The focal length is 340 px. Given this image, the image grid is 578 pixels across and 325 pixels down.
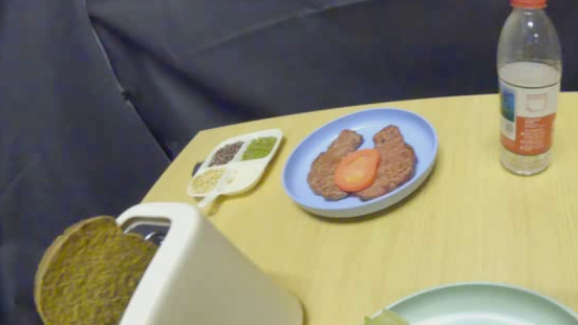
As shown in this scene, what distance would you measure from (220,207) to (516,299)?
41.1 cm

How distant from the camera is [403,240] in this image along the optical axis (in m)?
0.307

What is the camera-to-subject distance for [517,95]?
25.3 centimetres

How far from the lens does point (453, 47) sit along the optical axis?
21.30 inches

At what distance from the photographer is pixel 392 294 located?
26.4cm

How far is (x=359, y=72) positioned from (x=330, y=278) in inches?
19.55

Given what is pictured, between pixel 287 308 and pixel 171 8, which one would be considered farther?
pixel 171 8

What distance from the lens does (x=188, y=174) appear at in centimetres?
63.5

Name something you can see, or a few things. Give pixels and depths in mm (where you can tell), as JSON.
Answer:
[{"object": "wooden table", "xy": [573, 229], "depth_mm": 220}, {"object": "blue plate", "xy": [322, 202], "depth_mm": 394}, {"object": "clear bottle", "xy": [529, 87]}, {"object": "small seasoning tray", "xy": [236, 163], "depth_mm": 549}, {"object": "dark brown bread slice", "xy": [91, 287]}]

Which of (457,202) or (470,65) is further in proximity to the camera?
(470,65)

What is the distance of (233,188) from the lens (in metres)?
0.494

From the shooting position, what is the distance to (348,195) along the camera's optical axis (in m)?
0.387

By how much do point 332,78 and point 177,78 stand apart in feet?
1.400

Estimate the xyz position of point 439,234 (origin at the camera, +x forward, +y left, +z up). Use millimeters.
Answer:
(293, -141, -79)

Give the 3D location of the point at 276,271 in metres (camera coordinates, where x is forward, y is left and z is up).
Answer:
(0.350, 0.020, -0.131)

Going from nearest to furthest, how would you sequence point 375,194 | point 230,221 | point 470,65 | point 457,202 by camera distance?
point 457,202 → point 375,194 → point 230,221 → point 470,65

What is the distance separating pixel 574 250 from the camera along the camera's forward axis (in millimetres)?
204

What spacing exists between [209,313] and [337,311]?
0.457ft
